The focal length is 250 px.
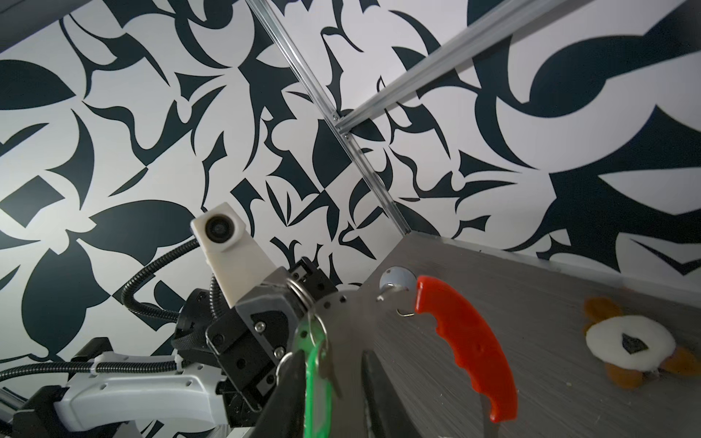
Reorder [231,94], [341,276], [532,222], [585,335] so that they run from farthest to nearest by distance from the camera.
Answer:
[341,276] > [231,94] > [532,222] > [585,335]

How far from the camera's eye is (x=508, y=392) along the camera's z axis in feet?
0.385

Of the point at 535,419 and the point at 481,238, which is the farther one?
the point at 481,238

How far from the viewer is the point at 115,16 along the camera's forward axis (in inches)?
22.14

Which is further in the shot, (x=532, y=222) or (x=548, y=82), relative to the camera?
(x=532, y=222)

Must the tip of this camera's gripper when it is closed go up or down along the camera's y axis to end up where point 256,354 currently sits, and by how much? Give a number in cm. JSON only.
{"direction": "down", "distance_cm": 4.2}

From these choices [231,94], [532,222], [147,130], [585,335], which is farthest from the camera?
[231,94]

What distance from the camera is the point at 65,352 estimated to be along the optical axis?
0.588 metres

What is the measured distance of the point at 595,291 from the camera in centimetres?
39.1

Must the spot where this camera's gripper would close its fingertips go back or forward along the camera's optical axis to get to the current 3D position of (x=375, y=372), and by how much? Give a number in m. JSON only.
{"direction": "back", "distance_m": 0.017}

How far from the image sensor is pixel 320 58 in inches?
25.03

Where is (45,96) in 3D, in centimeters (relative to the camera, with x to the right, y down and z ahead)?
(-62.7, -25.6, 53.1)

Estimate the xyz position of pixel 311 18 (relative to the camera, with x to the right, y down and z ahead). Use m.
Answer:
(-0.053, -0.438, 0.562)

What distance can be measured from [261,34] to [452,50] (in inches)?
21.99

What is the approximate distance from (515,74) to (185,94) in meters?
0.702

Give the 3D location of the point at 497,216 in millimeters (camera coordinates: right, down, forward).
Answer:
(352, -10, 530)

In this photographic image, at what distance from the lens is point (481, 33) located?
12.26 inches

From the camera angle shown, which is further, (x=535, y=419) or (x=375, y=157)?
(x=375, y=157)

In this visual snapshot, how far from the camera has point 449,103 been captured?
0.443 metres

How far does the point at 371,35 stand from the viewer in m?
0.469

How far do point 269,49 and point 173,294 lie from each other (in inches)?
26.90

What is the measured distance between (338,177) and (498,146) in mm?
464

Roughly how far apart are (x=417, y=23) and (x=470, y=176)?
11.37 inches

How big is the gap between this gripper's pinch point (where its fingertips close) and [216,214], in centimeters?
15.0

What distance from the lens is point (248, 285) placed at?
0.189m

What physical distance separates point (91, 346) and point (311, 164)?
59.9 cm

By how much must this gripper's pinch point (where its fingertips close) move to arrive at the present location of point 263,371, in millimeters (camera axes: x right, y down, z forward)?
(-52, 54, 89)
